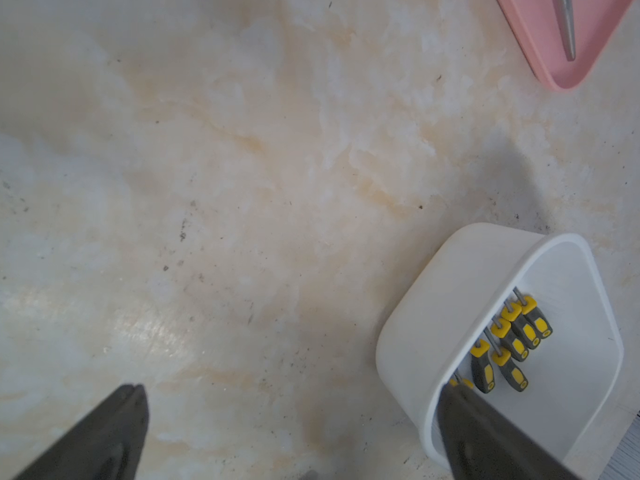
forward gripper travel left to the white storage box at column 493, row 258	100 millimeters
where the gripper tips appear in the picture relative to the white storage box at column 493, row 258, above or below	below
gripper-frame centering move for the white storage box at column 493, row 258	right by 132 millimeters, then down by 25 millimeters
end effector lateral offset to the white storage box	right by 132 millimeters
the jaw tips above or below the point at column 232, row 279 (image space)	below
